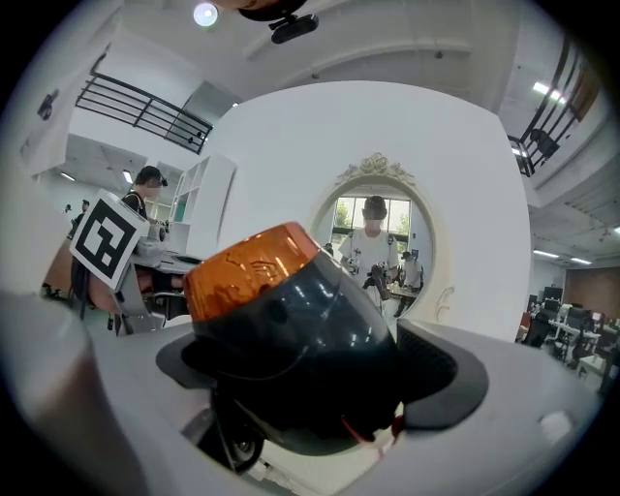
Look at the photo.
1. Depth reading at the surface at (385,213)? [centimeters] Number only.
49.4
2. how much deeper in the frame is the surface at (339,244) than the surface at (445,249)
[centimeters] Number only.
20.7
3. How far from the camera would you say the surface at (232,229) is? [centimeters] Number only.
103.8
